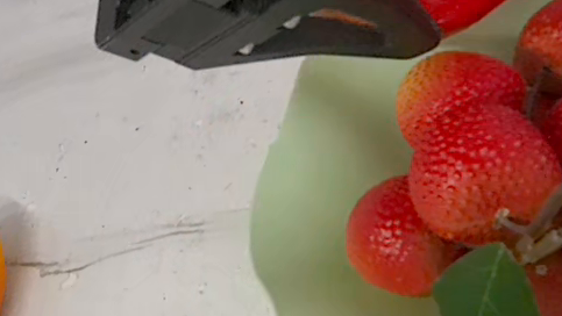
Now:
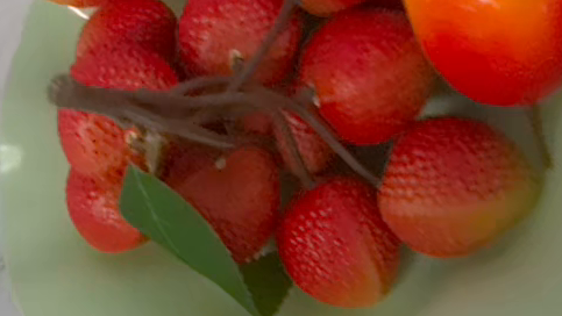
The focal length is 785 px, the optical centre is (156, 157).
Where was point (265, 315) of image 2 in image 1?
out of view
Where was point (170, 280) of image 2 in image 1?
out of view
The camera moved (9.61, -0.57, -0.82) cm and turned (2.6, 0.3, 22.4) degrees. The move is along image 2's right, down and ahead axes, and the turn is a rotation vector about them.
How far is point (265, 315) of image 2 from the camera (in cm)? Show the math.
Same point in image 1: out of view, so can't triangulate
Estimated depth ≈ 24.1 cm
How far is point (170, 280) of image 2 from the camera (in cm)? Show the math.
Same point in image 1: out of view, so can't triangulate
Estimated depth ≈ 26.0 cm
